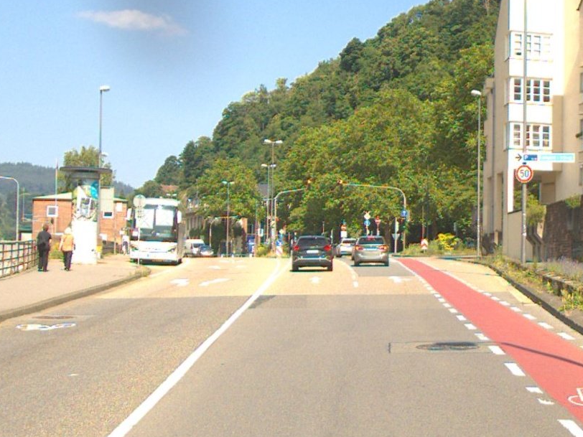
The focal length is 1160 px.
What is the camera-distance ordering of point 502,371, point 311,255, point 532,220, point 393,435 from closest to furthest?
point 393,435 → point 502,371 → point 311,255 → point 532,220

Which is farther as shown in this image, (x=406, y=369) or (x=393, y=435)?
(x=406, y=369)

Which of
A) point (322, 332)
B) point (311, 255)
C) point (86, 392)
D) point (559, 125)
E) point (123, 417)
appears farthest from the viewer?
point (559, 125)

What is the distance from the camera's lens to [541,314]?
20.6 meters

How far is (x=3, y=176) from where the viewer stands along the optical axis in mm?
49886

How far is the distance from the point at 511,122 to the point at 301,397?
61893 millimetres

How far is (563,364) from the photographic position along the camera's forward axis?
13.3 m

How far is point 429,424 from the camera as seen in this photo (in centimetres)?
927

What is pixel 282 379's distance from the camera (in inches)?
480

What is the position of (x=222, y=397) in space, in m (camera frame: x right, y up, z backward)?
(-0.66, -1.62, -11.09)

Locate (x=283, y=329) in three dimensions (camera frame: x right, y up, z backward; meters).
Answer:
(-0.12, -1.68, -18.54)

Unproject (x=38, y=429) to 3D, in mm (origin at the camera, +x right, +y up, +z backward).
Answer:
(-2009, -1603, -9368)

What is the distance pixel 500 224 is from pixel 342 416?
65.5 m

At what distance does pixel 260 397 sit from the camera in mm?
10920

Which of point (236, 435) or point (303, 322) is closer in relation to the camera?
point (236, 435)

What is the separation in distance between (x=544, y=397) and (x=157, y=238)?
53.7 metres

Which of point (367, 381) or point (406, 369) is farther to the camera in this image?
point (406, 369)

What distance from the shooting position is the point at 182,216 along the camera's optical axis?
63649 mm

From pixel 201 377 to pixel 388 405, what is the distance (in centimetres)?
291

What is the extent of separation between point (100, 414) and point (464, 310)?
13215 millimetres

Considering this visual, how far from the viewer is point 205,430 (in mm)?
9220

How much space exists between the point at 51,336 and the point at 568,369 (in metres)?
8.92

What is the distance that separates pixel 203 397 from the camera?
432 inches
